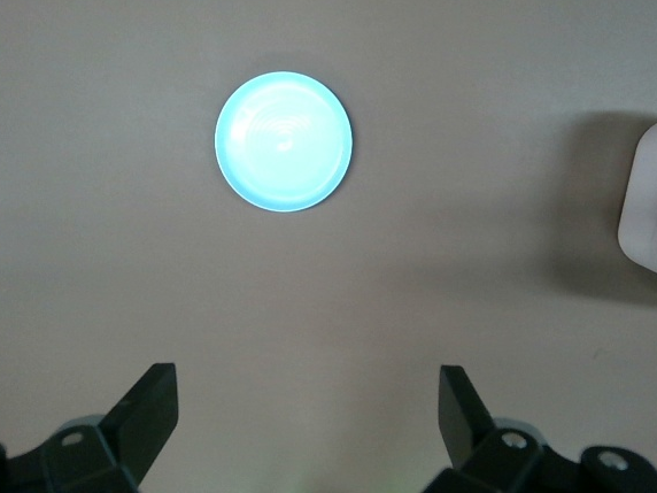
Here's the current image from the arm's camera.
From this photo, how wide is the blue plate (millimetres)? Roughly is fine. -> I'd say 184 mm.
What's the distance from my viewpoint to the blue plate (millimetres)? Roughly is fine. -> The camera is 602 mm from the blue plate.
